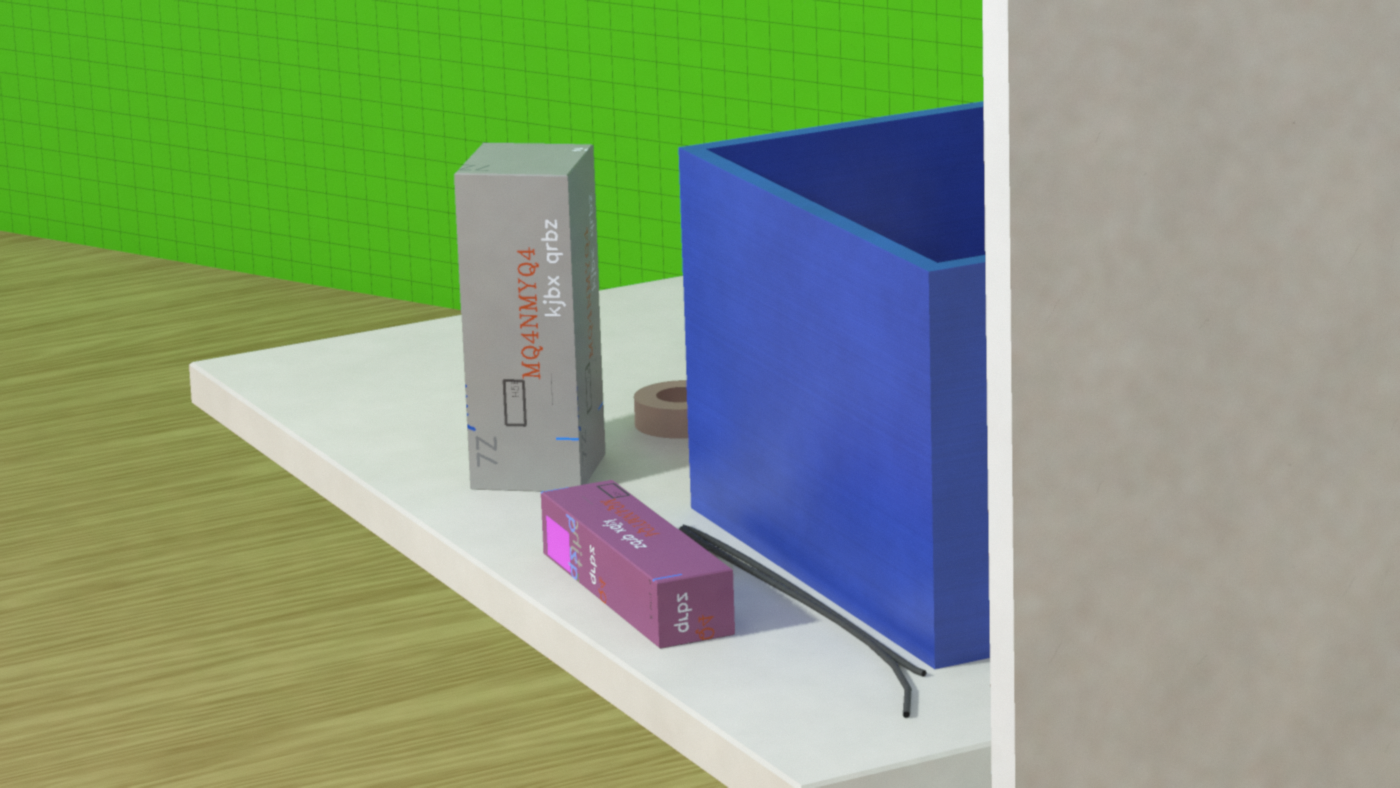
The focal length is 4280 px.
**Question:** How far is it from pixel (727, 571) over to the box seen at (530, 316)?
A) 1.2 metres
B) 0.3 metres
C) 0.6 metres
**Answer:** B

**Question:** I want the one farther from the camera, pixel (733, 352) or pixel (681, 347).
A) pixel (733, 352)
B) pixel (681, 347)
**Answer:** B

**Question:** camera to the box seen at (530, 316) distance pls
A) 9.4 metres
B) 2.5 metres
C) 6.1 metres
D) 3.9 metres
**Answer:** B

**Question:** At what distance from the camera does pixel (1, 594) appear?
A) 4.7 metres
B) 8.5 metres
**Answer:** A

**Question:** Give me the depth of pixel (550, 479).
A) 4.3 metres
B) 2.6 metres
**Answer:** B

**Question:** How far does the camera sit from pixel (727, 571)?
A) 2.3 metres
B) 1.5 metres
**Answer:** A

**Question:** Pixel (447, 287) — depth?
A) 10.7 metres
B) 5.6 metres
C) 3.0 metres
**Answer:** B

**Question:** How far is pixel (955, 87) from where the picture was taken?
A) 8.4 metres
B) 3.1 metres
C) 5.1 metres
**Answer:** C

